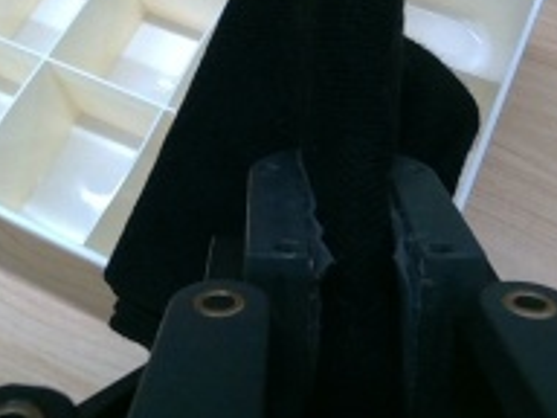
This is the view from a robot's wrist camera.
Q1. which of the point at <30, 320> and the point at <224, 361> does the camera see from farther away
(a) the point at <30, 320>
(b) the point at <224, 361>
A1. (a) the point at <30, 320>

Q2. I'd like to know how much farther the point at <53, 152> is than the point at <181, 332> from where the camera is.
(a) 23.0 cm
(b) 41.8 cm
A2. (a) 23.0 cm

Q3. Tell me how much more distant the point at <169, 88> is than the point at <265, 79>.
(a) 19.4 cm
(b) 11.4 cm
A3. (a) 19.4 cm

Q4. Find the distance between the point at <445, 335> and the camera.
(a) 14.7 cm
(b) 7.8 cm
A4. (b) 7.8 cm

